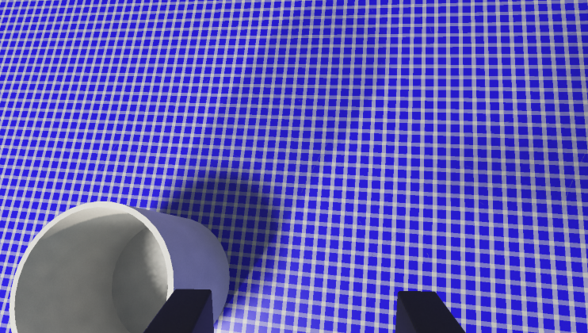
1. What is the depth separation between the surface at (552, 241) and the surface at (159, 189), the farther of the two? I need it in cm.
5.3
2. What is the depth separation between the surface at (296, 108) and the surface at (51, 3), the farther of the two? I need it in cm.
6.7
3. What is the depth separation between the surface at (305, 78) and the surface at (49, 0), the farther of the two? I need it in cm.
6.4
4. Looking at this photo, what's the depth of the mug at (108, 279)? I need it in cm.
24.9
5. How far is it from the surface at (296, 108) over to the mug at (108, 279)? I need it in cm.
18.4
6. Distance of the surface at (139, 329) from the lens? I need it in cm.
24.2
